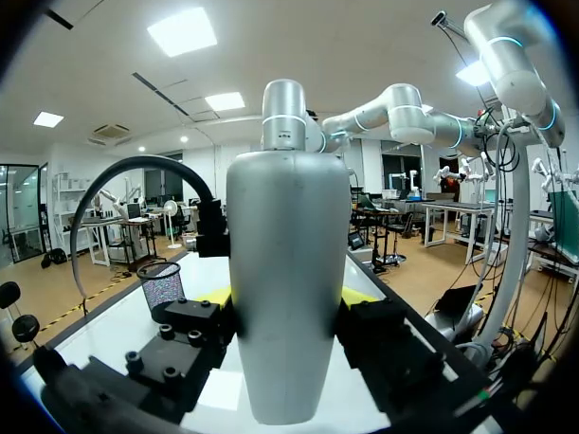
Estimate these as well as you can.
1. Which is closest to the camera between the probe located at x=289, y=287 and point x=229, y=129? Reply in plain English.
That would be the probe located at x=289, y=287.
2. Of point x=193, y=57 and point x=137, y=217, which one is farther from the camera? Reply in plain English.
Point x=137, y=217 sits farther back.
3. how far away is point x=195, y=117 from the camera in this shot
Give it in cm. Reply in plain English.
The depth is 335 centimetres.
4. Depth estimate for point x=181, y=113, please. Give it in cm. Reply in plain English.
298 centimetres from the camera.
